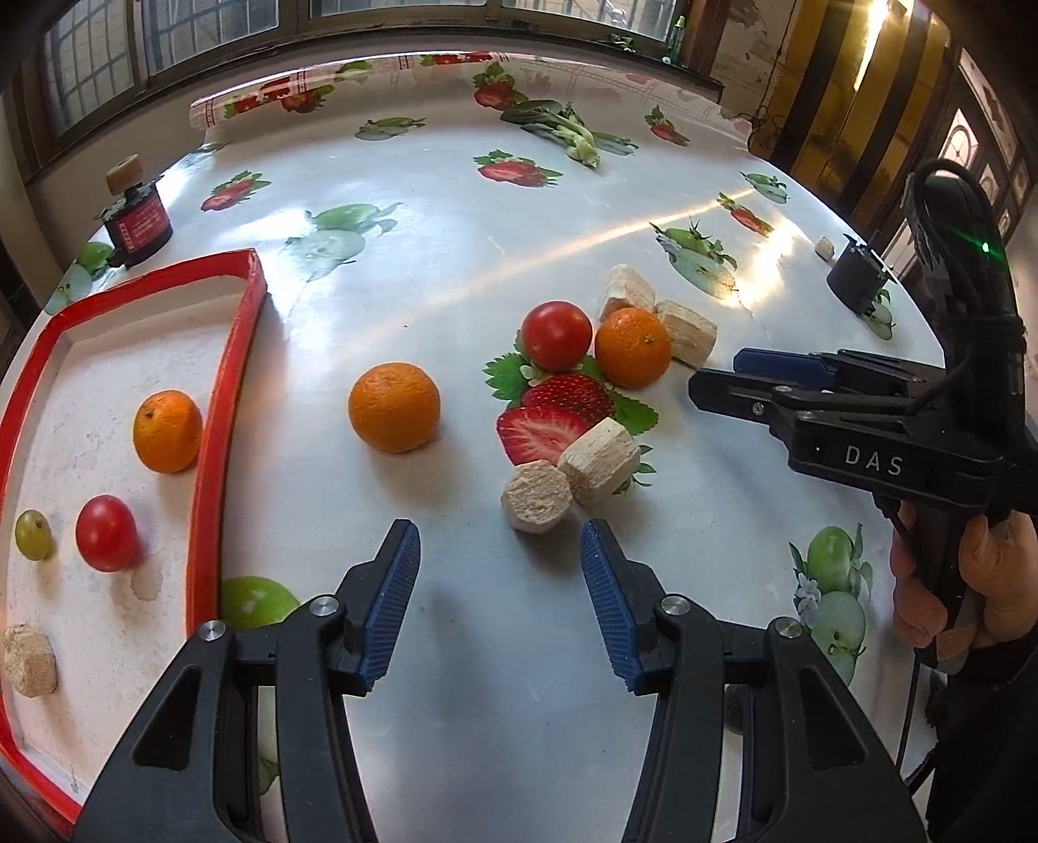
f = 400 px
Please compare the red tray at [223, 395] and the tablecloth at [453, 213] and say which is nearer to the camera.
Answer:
the red tray
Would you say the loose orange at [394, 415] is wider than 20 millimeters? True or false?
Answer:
true
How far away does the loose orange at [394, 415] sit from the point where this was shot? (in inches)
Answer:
5.4 inches
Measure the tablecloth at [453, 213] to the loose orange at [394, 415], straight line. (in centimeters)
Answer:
18.4 centimeters
